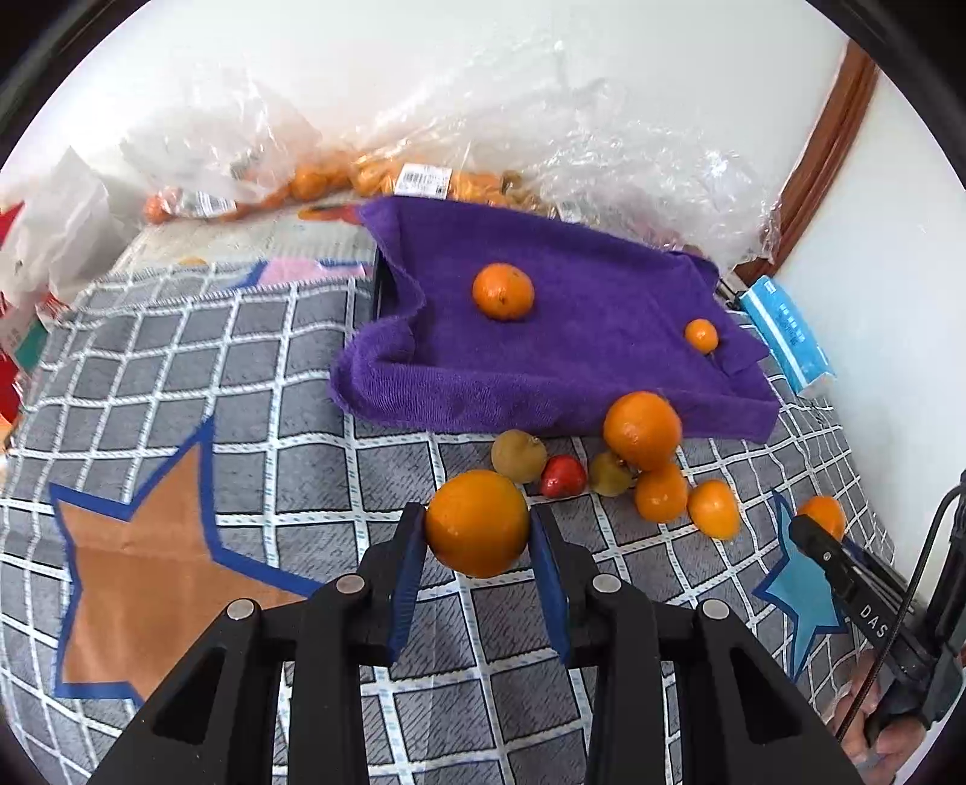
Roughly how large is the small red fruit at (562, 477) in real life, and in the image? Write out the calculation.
True span: about 2.1 cm
Edge pixels: (562, 454), (562, 497)
Span in the image = 497 - 454 = 43 px
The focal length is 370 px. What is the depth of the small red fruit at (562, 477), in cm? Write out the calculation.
Distance = focal length * true span / span in the image = 370 * 2.1 / 43 = 18.1 cm
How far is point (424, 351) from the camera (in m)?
0.215
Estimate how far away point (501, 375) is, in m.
0.177
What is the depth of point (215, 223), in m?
0.255
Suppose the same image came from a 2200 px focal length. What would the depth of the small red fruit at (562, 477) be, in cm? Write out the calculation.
Distance = focal length * true span / span in the image = 2200 * 2.1 / 43 = 107.4 cm
